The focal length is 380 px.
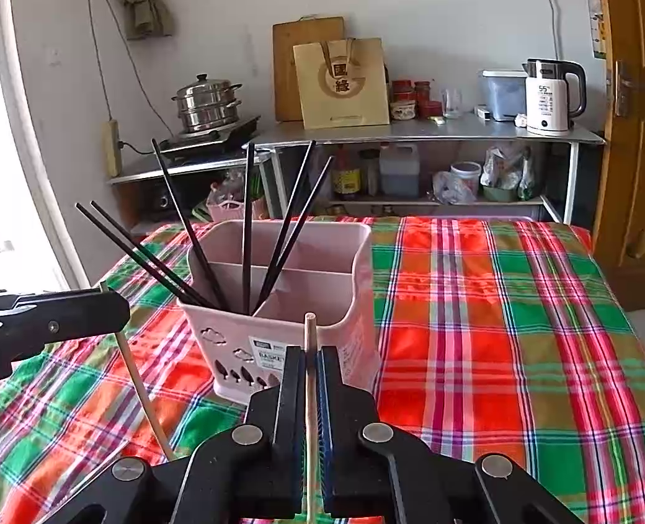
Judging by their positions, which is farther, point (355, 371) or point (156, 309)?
point (156, 309)

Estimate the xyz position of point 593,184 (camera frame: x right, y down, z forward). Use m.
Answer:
(0.929, -0.263, 1.043)

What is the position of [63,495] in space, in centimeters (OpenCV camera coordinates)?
(-22.7, 20.9, 23.2)

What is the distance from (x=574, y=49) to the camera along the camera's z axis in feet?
3.728

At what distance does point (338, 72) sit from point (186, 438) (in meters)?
1.228

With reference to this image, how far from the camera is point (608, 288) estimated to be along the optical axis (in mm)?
392

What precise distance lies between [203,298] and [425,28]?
4.748 ft

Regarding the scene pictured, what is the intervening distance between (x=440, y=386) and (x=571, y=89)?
1107mm

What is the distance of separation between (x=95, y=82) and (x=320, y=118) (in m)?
0.937

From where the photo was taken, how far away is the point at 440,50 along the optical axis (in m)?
1.304

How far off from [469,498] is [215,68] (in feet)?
5.943

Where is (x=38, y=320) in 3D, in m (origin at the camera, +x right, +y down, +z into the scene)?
(-0.108, 0.023, 0.115)

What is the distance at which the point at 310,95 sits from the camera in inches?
49.57

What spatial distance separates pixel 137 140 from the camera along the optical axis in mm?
1508

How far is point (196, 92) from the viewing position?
1.293 meters

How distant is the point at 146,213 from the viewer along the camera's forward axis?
5.174 feet

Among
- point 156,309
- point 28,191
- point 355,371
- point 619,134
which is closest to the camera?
point 355,371

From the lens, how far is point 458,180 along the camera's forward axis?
55.53 inches

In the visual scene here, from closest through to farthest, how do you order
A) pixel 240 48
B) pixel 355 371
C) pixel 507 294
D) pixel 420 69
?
1. pixel 355 371
2. pixel 507 294
3. pixel 420 69
4. pixel 240 48

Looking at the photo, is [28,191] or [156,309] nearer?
[156,309]

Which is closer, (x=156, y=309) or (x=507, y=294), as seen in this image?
(x=507, y=294)

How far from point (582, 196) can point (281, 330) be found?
125.1cm

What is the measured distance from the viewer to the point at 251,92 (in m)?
1.562
